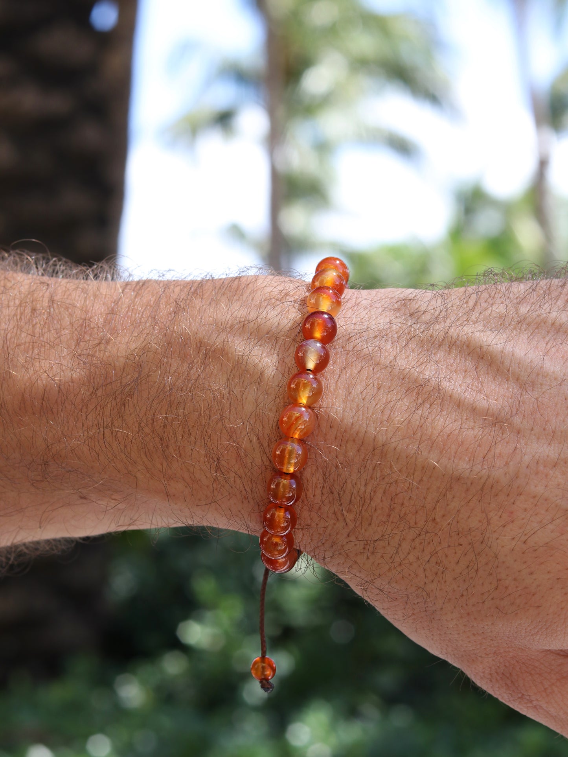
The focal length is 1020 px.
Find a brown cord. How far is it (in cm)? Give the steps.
Location: (263, 636)
Edge pixels: (265, 568), (268, 693)
Size in the image = sqrt((268 - 265)^2 + (693 - 568)^2) = 125 px
True size ≈ 2.9 cm
Depth = focal length * true size / size in the image = 1020 * 2.9 / 125 = 23.7 cm
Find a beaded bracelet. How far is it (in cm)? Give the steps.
Location: (293, 436)
Edge pixels: (262, 687), (329, 257)
Size in the image = sqrt((329 - 262)^2 + (687 - 257)^2) = 435 px
True size ≈ 9.5 cm
Depth = focal length * true size / size in the image = 1020 * 9.5 / 435 = 22.3 cm
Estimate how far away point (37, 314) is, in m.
0.247
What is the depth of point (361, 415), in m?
0.222
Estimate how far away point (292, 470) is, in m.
0.220
